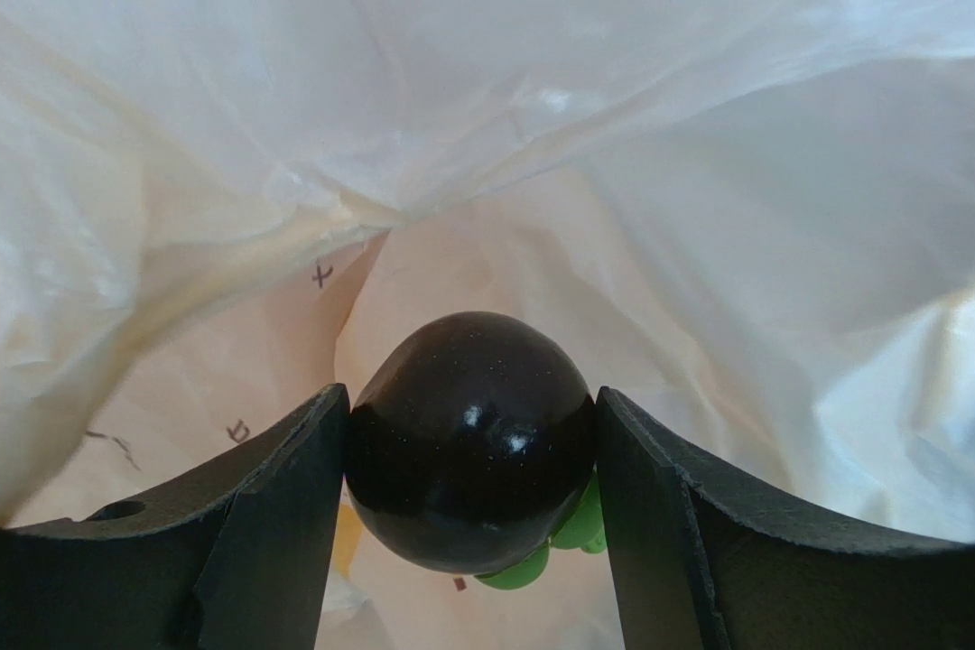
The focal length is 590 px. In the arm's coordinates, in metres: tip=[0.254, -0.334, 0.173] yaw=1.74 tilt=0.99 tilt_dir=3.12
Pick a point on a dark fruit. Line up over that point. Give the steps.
Dark fruit: pixel (469, 440)
Where the gripper would land: (473, 405)
Gap right in the image ≈ -0.008 m
Gap up in the image ≈ -0.006 m
Image right, in the arm's axes = (cos(yaw), sin(yaw)) = (cos(1.74), sin(1.74)) = (-0.168, 0.986)
Image up, in the arm's axes = (-sin(yaw), cos(yaw)) = (-0.986, -0.168)
Move = gap right × image right + gap up × image up = -0.008 × (-0.168, 0.986) + (-0.006) × (-0.986, -0.168) = (0.007, -0.007) m
New position = tip + move = (0.254, -0.334) + (0.007, -0.007) = (0.261, -0.341) m
Length of the move = √(0.007² + (-0.007)²) = 0.010 m
Lined up already (within 0.02 m)? 0.010 < 0.02, so yes
